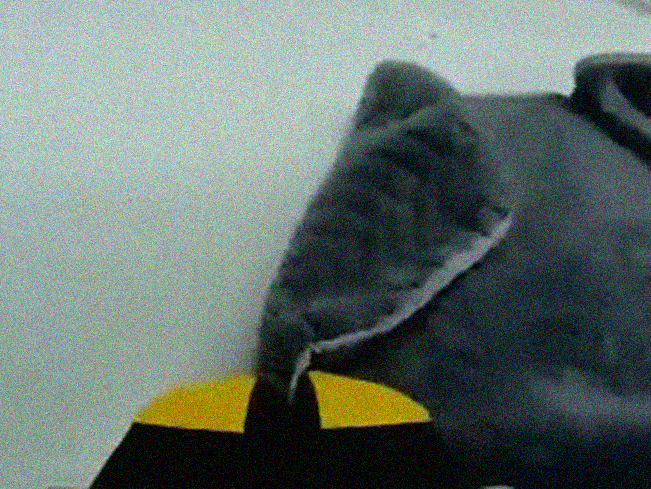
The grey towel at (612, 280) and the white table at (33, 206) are two hundred fifty-five millimetres apart.
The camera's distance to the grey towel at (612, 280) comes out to one hundred ninety-one millimetres.
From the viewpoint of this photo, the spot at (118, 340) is one hundred fifty millimetres away.
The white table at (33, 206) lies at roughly one hundred eighty-five millimetres from the camera.
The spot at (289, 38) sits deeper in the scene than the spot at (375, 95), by one hundred thirty-nine millimetres.
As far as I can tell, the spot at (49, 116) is two hundred thirty-eight millimetres from the camera.
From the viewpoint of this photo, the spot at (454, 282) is one hundred eighty millimetres away.
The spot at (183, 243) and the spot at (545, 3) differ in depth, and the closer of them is the spot at (183, 243).
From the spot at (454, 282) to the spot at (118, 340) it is one hundred twenty millimetres.
